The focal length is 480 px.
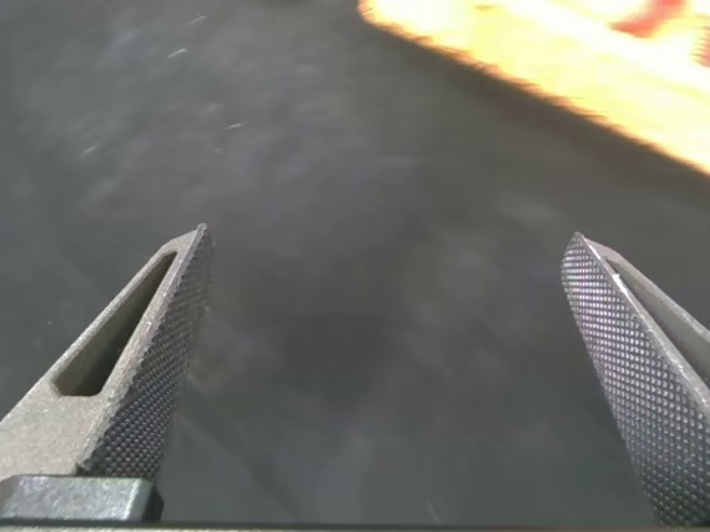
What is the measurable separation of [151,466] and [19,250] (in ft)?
1.192

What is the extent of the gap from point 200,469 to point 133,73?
337mm

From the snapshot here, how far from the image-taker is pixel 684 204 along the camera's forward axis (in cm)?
33.0

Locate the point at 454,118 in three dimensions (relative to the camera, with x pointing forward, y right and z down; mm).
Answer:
(372, 77, -113)

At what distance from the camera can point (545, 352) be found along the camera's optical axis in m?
0.307

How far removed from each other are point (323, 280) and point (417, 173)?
0.350 feet

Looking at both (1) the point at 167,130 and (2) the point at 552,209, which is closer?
(2) the point at 552,209

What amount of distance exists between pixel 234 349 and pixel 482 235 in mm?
190

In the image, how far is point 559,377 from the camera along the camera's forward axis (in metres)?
0.300

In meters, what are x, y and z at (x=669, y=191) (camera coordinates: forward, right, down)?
(0.334, 0.219, -0.052)

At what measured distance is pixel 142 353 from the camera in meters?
0.089

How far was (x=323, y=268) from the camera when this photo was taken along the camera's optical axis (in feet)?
1.125

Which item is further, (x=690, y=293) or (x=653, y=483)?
(x=690, y=293)

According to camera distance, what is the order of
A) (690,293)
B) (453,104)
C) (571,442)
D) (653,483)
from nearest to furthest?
1. (653,483)
2. (571,442)
3. (690,293)
4. (453,104)

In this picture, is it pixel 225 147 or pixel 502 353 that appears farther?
pixel 225 147

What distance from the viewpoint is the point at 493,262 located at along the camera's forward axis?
1.084ft

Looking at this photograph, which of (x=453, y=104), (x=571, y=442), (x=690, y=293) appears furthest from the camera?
(x=453, y=104)

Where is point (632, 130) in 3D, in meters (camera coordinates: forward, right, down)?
(0.347, 0.200, -0.098)

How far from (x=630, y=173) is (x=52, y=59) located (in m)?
0.499

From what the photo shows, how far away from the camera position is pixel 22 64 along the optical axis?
0.437m

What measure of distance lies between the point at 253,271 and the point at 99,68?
25.1 cm

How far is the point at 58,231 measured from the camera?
0.375 m

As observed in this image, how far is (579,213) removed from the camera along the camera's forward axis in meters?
0.335
